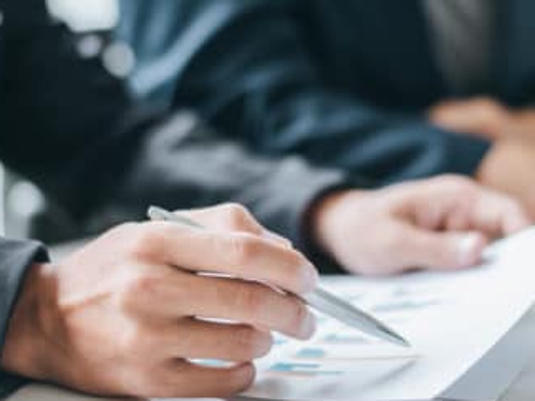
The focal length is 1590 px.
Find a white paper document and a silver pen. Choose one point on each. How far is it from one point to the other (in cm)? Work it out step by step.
White paper document: at (423, 320), depth ≈ 91.1 cm
Silver pen: at (313, 297), depth ≈ 82.1 cm
Difference across the image ≈ 6.6 cm
Depth difference = 91.1 - 82.1 = 9.0 cm
Straight-line distance = sqrt(difference across the image^2 + depth difference^2) = sqrt(6.6^2 + 9.0^2) = 11.2 cm
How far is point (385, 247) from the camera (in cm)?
105.9
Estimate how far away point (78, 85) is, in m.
1.326
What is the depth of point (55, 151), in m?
1.326
